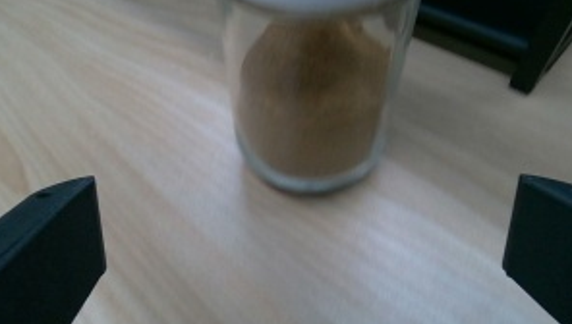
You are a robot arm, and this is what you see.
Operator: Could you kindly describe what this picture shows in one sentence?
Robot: A slightly blurry view between two dark gripper fingers shows a glass jar of brown contents standing on a light wood-grain surface, with part of a black object behind it.
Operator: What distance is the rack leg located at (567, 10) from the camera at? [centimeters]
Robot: It's 18.7 cm away.
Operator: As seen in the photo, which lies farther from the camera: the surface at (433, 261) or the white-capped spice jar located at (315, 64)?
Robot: The surface at (433, 261) is further away.
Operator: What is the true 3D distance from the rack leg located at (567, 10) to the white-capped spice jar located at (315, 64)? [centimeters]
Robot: About 13.1 cm, straight-line.
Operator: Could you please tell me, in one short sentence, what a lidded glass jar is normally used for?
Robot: It is normally used for storing food such as spices or powders.
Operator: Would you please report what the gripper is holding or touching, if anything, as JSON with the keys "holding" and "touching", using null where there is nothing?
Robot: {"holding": null, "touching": null}
